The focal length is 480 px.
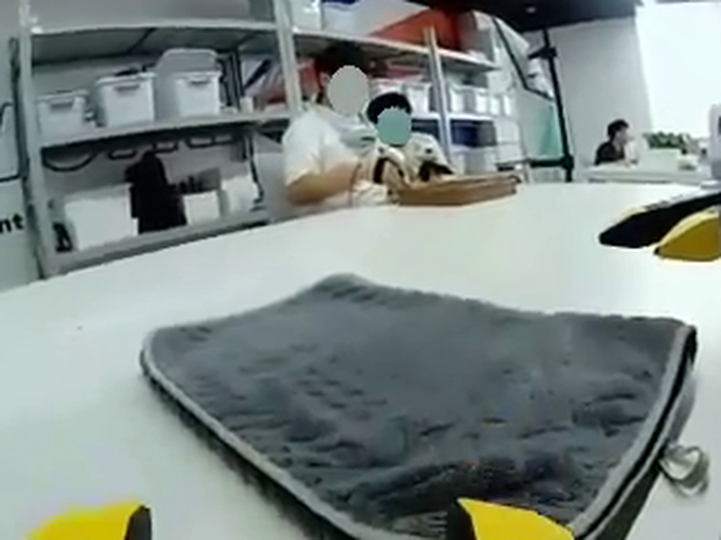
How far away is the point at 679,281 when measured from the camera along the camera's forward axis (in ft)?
1.438

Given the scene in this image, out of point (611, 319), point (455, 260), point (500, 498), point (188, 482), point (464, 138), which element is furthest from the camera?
point (464, 138)

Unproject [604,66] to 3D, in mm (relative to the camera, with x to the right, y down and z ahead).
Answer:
(2974, -2415, 4827)

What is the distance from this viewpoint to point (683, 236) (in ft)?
0.787

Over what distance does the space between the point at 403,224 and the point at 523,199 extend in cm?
47.3

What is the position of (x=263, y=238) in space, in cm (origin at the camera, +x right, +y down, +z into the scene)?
(-22.3, -7.4, 109.1)

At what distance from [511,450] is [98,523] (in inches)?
5.75

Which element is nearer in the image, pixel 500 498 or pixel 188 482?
pixel 500 498

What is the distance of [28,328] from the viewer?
0.521 m

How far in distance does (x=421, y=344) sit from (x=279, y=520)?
159 millimetres

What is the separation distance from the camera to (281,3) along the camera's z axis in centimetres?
253.6

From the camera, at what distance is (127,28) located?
204.7 cm

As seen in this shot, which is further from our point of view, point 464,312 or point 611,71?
point 611,71

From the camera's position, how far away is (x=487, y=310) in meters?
0.356

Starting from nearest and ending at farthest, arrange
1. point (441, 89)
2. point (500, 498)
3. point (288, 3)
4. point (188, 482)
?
1. point (500, 498)
2. point (188, 482)
3. point (288, 3)
4. point (441, 89)

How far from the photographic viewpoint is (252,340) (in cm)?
34.2

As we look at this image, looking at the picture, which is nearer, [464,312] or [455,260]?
[464,312]

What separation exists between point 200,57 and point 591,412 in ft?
8.530

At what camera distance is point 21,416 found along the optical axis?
275 mm

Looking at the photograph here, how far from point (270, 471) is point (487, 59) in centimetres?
493.7

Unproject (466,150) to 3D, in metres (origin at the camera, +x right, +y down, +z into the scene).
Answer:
(0.969, -1.071, 4.153)

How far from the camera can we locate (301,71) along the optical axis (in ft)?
9.987

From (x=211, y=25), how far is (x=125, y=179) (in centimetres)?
103.2
